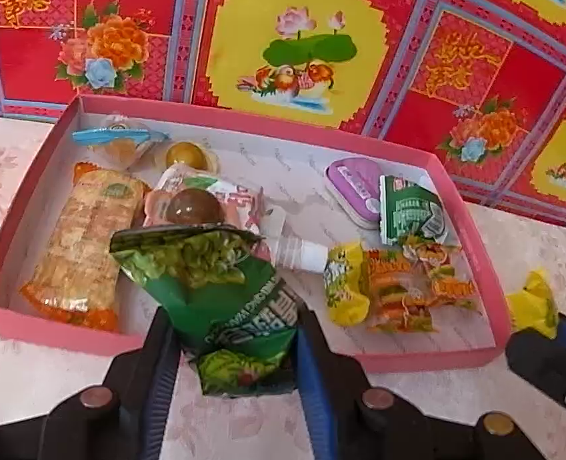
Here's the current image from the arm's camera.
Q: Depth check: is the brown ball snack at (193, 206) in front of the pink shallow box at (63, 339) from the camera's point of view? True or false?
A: false
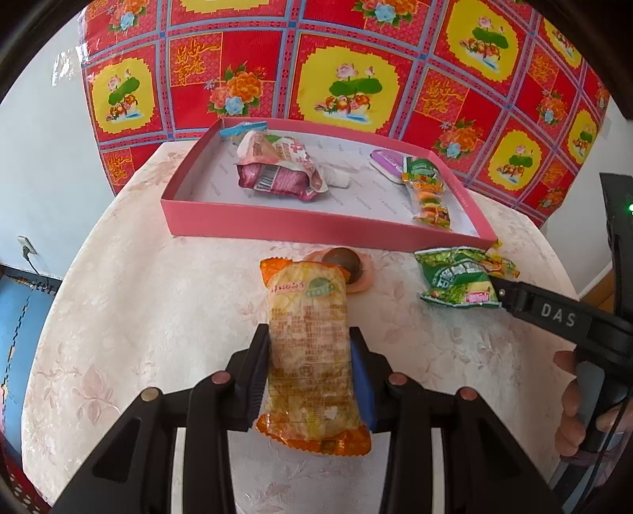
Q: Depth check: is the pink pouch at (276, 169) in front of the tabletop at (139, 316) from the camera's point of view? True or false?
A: false
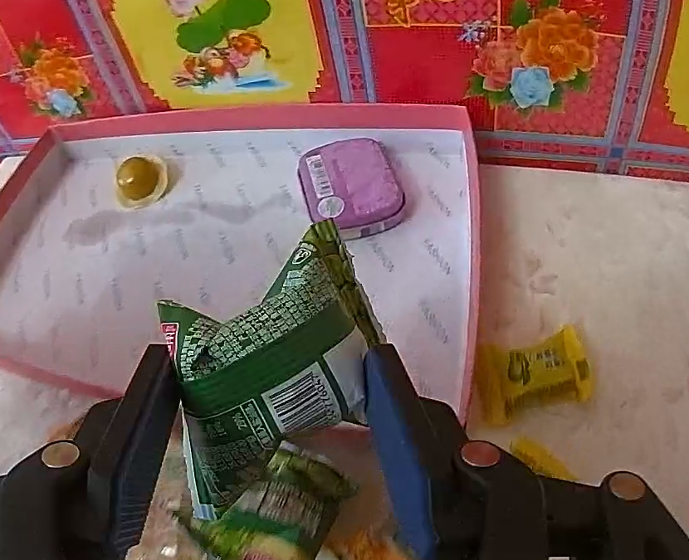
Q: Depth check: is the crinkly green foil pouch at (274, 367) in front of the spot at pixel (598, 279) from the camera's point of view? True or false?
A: true
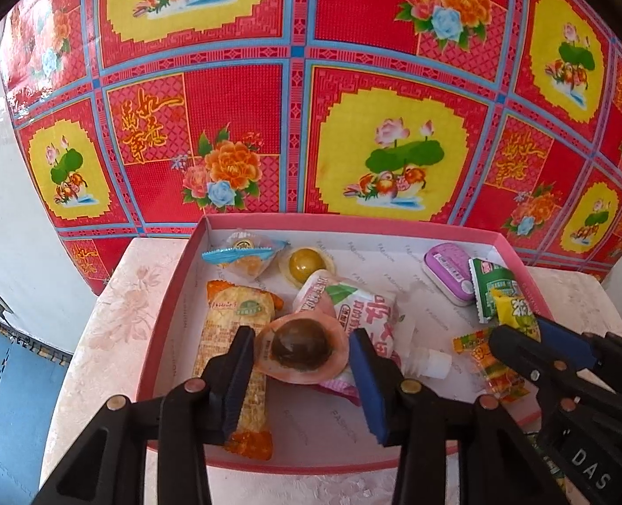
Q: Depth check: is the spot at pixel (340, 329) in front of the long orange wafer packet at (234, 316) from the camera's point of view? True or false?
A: true
